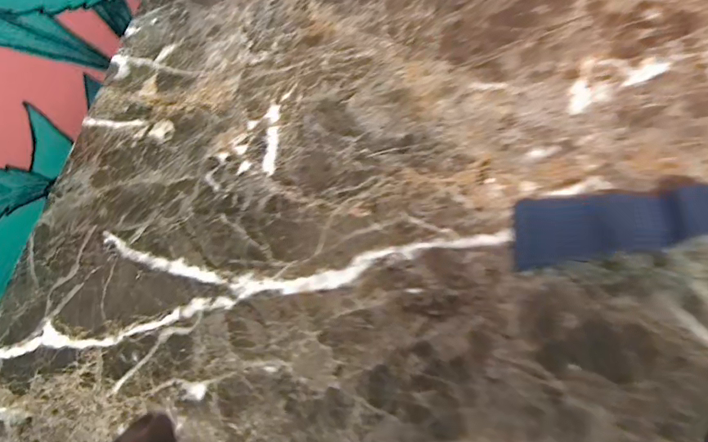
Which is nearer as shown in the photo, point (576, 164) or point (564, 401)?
point (564, 401)

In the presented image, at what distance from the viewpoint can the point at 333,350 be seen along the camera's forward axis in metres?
0.223

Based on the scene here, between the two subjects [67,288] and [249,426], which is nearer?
[249,426]

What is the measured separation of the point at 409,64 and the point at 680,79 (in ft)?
0.404

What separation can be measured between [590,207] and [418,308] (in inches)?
2.93

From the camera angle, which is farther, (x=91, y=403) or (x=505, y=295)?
(x=91, y=403)

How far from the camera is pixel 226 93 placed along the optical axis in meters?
0.306

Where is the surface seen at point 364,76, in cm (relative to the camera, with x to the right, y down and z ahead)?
(0.6, -6.9, 27.1)

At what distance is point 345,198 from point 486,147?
0.066 meters

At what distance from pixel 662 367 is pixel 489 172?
0.091 meters

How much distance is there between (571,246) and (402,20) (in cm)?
14.3

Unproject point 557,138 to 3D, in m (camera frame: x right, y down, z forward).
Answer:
(0.084, -0.032, 0.215)

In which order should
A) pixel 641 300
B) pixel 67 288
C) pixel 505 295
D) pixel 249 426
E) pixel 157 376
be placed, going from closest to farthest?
pixel 641 300
pixel 505 295
pixel 249 426
pixel 157 376
pixel 67 288

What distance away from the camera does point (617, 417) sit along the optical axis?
0.173m

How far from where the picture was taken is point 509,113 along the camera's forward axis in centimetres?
22.8

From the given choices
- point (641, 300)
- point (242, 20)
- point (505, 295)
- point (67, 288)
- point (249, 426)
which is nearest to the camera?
point (641, 300)

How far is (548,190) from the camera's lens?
0.684ft

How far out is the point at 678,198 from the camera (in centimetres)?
18.1

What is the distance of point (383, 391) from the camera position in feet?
0.685

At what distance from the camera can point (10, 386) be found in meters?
0.286

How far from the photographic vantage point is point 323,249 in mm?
243

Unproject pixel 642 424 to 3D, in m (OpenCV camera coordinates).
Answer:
(0.090, 0.058, 0.169)
